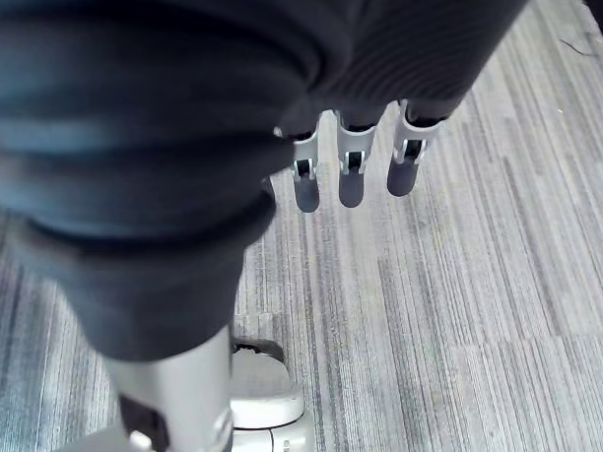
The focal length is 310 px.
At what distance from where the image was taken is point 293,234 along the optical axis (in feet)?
1.79

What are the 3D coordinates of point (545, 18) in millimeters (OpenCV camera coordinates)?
(568, -484, 756)

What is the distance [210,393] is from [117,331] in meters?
0.04

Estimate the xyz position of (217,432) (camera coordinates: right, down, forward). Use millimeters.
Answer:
(-34, 85, 123)

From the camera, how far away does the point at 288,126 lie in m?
0.12

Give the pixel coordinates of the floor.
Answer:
(483, 282)

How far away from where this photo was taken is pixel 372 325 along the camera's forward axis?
49.5 centimetres

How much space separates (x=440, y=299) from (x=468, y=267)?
3.02 inches

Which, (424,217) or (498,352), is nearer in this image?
(498,352)

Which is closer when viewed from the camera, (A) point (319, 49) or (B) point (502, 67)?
(A) point (319, 49)

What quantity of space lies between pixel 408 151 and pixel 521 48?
79.8 centimetres

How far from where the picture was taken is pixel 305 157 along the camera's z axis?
0.16m

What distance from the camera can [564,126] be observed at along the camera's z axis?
64.4 centimetres

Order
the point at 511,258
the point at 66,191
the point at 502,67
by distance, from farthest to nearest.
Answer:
the point at 502,67, the point at 511,258, the point at 66,191

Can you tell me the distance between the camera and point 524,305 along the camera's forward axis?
51.3 cm

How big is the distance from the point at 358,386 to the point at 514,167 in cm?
49.3

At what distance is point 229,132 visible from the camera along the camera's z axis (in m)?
0.06

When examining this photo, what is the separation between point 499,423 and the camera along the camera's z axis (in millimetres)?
452
